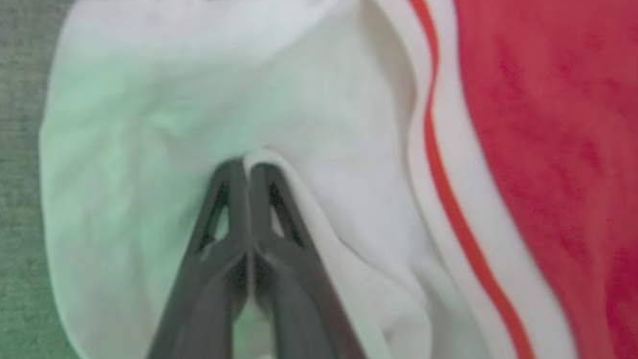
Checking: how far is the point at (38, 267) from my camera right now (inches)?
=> approximately 3.6 inches
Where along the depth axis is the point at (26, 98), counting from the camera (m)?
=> approximately 0.085 meters
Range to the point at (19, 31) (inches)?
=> approximately 3.1 inches
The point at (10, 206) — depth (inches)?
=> approximately 3.4 inches
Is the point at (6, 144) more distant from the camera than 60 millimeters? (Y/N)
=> Y
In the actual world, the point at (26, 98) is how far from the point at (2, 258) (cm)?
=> approximately 3.2 centimeters
